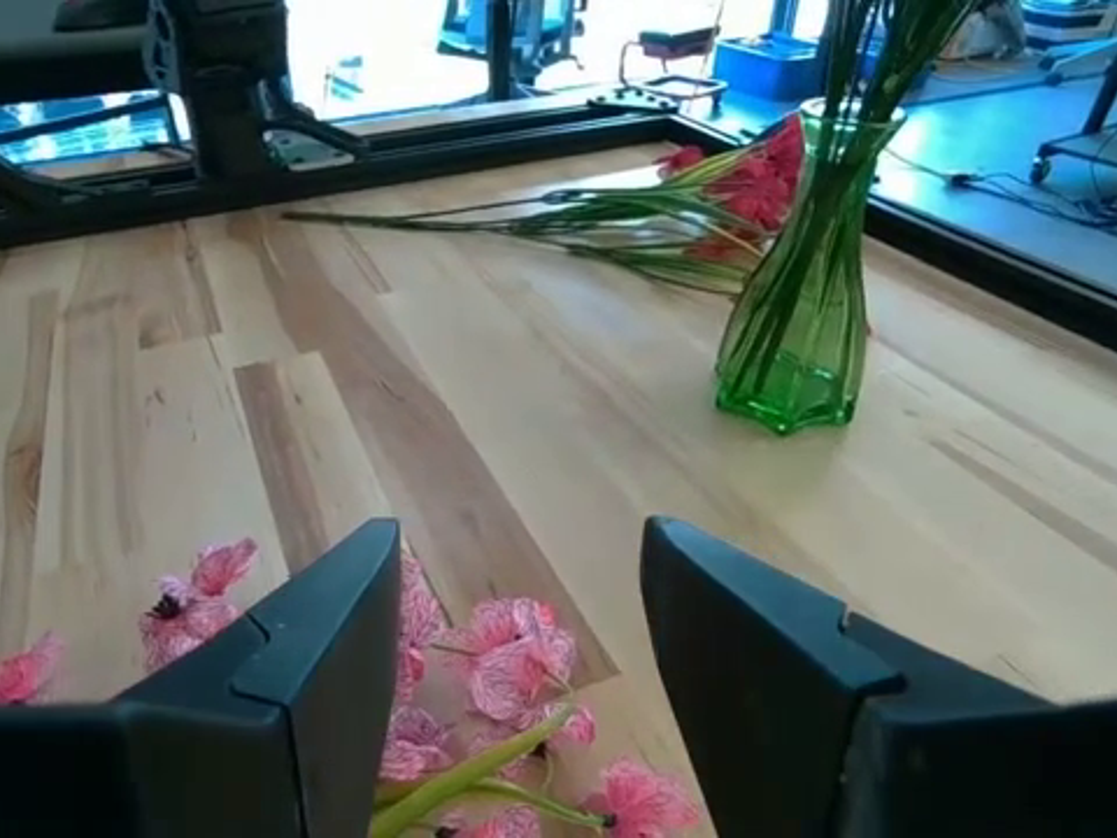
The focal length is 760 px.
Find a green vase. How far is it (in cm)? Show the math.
Location: (790, 361)
Edge pixels: (779, 434), (828, 118)
Apparent span = sqrt((828 - 779)^2 + (434 - 118)^2) = 320 px
Real span: about 12.6 cm
Depth = focal length * real span / apparent span = 760 * 12.6 / 320 = 29.9 cm
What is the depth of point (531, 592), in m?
0.26
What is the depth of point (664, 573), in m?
0.10
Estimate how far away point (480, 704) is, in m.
0.23
